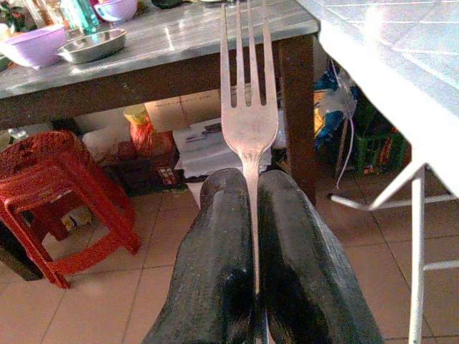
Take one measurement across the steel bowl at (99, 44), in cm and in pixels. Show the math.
Actual span ≈ 13.6 cm
Edge pixels: (62, 56), (125, 37)
Span in the image = sqrt((125 - 62)^2 + (56 - 37)^2) = 66 px
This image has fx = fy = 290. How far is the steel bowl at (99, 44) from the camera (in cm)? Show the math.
Distance from the camera = focal length * actual span / span in the image = 290 * 13.6 / 66 = 59.8 cm
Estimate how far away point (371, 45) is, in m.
0.346
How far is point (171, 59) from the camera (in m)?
0.533
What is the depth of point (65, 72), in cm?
57.9
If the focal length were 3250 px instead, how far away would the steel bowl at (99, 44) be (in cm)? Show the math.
Distance from the camera = focal length * actual span / span in the image = 3250 * 13.6 / 66 = 669.7 cm
